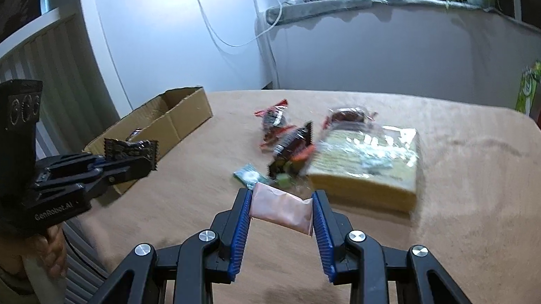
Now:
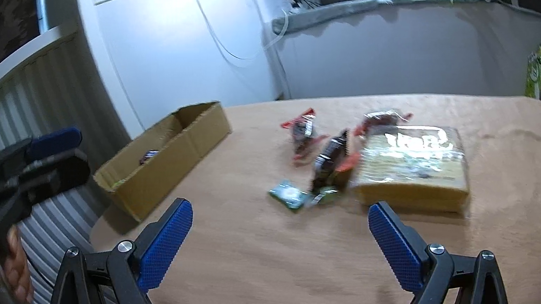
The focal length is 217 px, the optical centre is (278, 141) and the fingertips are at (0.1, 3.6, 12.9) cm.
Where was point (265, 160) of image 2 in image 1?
[236, 144]
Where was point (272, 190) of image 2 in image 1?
[236, 172]
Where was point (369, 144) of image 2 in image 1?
[327, 138]
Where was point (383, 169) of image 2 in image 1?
[334, 162]
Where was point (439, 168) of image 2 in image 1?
[389, 167]
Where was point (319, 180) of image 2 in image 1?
[278, 166]
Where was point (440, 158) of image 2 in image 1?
[393, 158]
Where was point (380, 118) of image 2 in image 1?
[345, 114]
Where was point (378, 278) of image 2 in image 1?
[314, 260]
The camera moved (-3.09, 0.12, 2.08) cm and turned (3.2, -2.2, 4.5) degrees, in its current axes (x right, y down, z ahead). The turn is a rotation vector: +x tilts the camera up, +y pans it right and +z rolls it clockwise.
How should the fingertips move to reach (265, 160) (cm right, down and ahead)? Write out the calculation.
In image 1: (236, 144)
Lens distortion: small
Corrected for the turn = (236, 144) rotated by (-3.2, 2.2, -4.5) degrees = (245, 159)
Parallax in x = 245 - 265 = -20 px
Pixels from centre = 245 - 278 = -33 px
Depth = (focal length * move right - pixels from centre * move ahead) / parallax = (217 * (-3.09) - (-33) * 2.08) / (-20) = (-670.53 - (-68.64)) / (-20) = -601.89 / (-20) = 30.1 cm
Right of the camera = (x - centre x) * depth / focal length = (265 - 278) * 30.1 / 217 = -1.8 cm
Down from the camera = (y - centre y) * depth / focal length = (160 - 141) * 30.1 / 217 = 2.6 cm
From the fingertips = (right, down, depth) - fingertips = (-1.8, 2.6, 30.1) - (0.1, 3.6, 12.9) = (-1.9, -1.0, 17.2) cm
Between the fingers? no
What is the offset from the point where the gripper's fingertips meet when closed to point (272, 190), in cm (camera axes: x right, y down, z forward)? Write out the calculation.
In image 1: (236, 172)
Lens distortion: small
Corrected for the turn = (236, 172) rotated by (-3.2, 2.2, -4.5) degrees = (247, 187)
Parallax in x = 247 - 272 = -25 px
Pixels from centre = 247 - 278 = -31 px
Depth = (focal length * move right - pixels from centre * move ahead) / parallax = (217 * (-3.09) - (-31) * 2.08) / (-25) = (-670.53 - (-64.48)) / (-25) = -606.05 / (-25) = 24.2 cm
Right of the camera = (x - centre x) * depth / focal length = (272 - 278) * 24.2 / 217 = -0.7 cm
Down from the camera = (y - centre y) * depth / focal length = (190 - 141) * 24.2 / 217 = 5.5 cm
From the fingertips = (right, down, depth) - fingertips = (-0.7, 5.5, 24.2) - (0.1, 3.6, 12.9) = (-0.8, 1.9, 11.3) cm
Between the fingers? no
